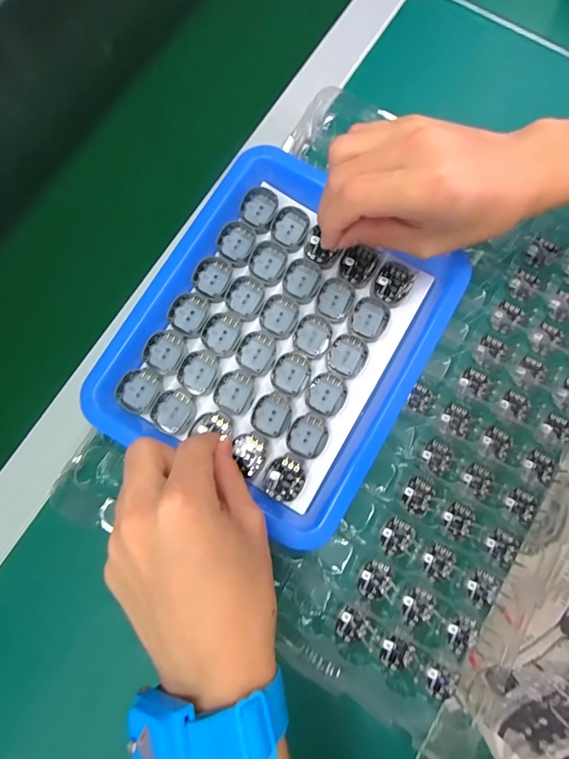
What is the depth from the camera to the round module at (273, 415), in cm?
24.8
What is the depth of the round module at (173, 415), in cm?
24.5
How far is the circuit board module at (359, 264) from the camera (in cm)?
26.1
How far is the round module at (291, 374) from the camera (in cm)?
25.1
